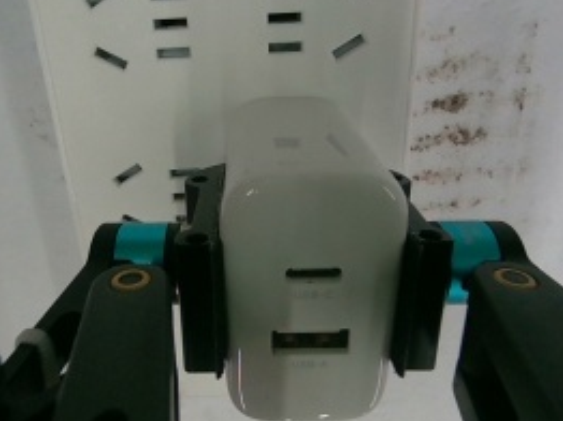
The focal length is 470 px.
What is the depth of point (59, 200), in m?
0.15
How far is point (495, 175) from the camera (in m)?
0.15
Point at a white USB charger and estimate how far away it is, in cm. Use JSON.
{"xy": [316, 263], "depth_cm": 7.4}
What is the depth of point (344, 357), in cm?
8.1
